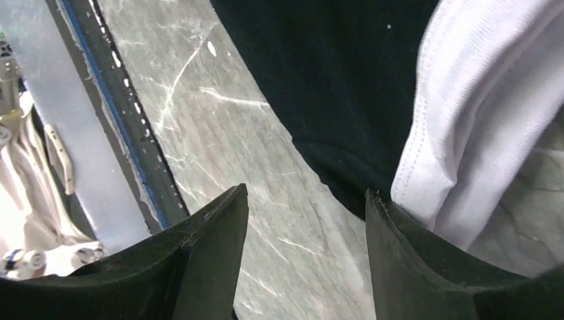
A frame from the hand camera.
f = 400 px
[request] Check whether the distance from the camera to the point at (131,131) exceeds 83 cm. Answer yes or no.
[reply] no
